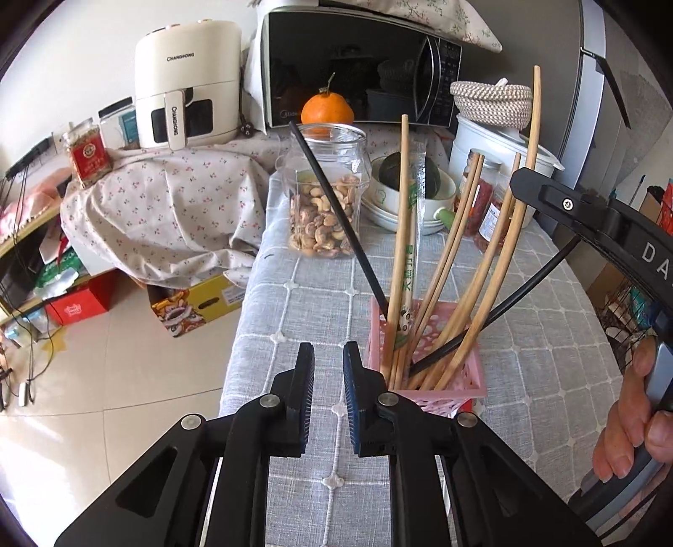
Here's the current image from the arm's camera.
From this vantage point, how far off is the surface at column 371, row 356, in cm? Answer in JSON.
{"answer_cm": 15.4}
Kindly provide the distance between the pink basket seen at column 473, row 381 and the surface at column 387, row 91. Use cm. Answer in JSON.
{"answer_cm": 57.1}
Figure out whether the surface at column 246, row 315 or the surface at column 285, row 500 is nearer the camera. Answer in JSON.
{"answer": "surface at column 285, row 500"}
